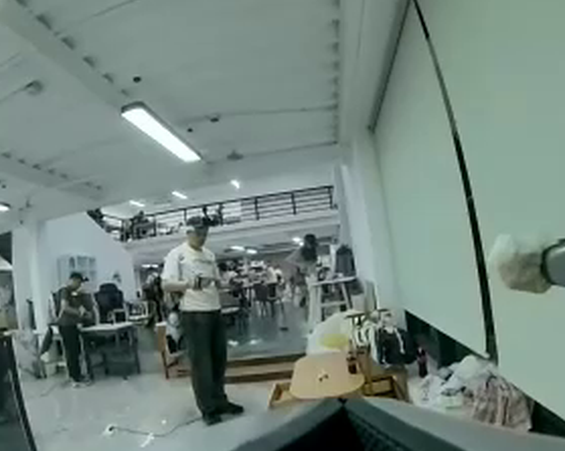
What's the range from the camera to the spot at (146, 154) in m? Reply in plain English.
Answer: Estimated at 3.79 m.
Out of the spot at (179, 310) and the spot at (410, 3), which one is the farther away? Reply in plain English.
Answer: The spot at (179, 310), I'd say.
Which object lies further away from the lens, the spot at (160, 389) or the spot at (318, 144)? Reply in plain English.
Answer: The spot at (318, 144) is further away.
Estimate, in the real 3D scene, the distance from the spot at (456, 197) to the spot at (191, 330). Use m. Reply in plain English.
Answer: Close to 2.26 m.
